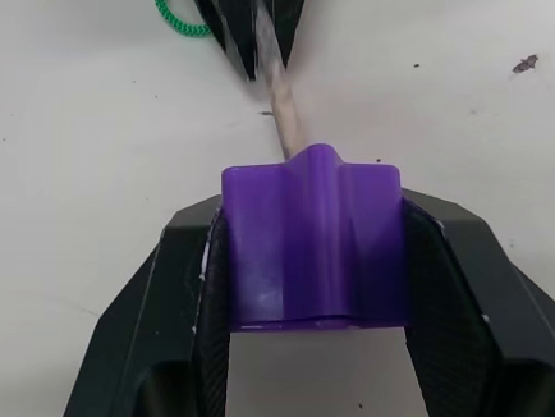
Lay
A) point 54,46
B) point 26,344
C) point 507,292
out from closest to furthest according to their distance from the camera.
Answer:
point 507,292 → point 26,344 → point 54,46

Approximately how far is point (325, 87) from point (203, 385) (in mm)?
79

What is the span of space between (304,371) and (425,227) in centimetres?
3.4

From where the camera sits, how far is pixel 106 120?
0.118 m

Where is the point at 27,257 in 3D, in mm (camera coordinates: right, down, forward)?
(-55, 11, 109)

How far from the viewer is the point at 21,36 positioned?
125 mm

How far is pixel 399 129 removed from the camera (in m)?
0.115

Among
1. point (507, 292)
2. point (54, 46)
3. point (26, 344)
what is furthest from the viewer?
point (54, 46)

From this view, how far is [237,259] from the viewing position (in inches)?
3.35

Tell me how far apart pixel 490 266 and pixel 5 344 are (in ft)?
0.309

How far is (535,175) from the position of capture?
4.41 inches

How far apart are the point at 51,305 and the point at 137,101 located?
0.050 metres

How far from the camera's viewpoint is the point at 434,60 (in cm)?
12.1

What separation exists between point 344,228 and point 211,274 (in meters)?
0.024

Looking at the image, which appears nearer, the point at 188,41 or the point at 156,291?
the point at 156,291

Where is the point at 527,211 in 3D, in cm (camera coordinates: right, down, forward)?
(5.4, 0.1, 11.0)

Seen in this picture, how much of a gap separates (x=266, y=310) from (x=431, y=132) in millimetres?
60

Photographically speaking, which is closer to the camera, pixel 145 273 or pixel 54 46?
pixel 145 273

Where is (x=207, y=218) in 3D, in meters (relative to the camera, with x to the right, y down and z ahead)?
(-0.012, 0.002, 0.083)

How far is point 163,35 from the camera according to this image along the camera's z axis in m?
0.124

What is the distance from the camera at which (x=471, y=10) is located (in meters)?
0.124

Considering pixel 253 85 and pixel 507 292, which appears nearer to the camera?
pixel 507 292

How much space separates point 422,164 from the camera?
11.3 centimetres
